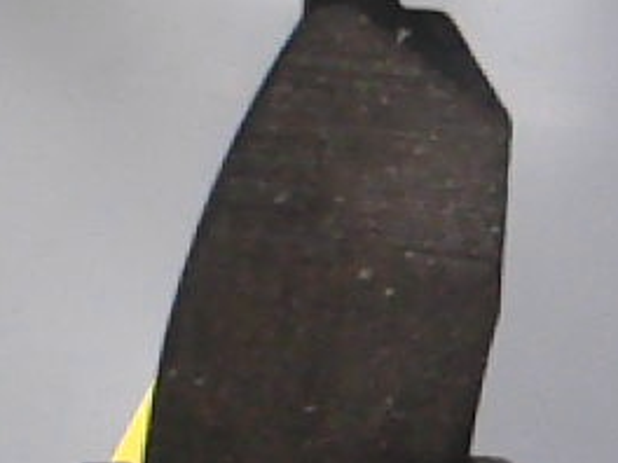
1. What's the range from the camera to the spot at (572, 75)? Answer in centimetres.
About 240.3 centimetres.
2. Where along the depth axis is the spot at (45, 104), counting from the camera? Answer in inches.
Close to 93.8 inches.
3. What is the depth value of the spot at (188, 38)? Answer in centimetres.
262.1 centimetres.
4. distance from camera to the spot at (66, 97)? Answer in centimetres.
It's roughly 240.7 centimetres from the lens.
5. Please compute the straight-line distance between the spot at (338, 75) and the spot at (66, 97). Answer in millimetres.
Roughly 2351 millimetres.
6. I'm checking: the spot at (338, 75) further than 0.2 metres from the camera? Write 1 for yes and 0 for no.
0
